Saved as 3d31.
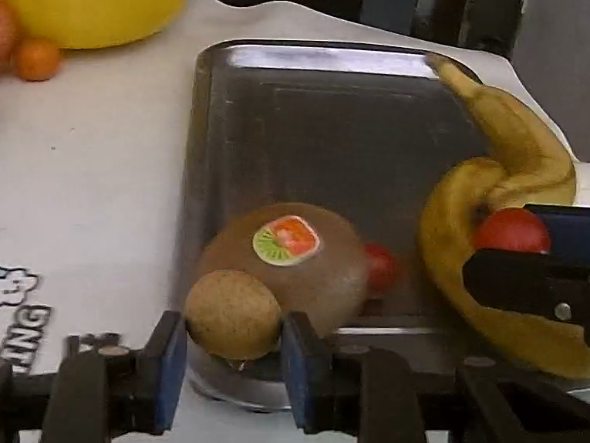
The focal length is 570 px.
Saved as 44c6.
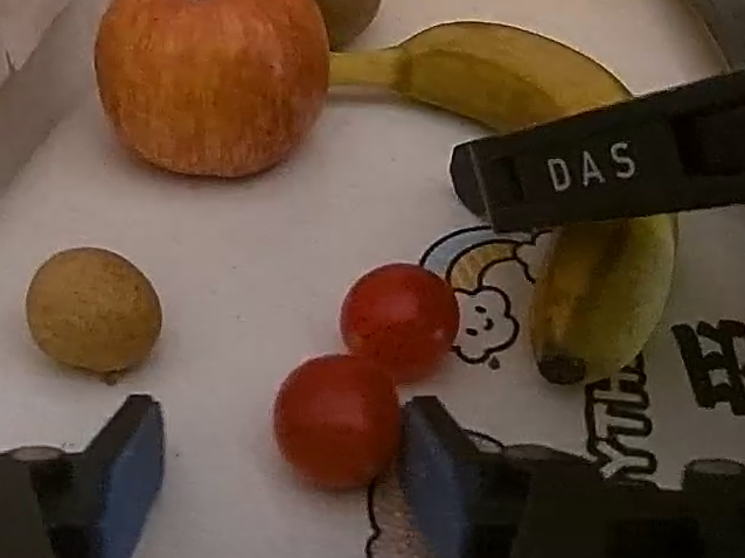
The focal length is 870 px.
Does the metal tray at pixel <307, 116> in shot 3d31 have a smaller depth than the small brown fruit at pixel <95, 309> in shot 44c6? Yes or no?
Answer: No
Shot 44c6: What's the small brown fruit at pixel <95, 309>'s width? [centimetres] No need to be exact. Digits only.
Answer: 3
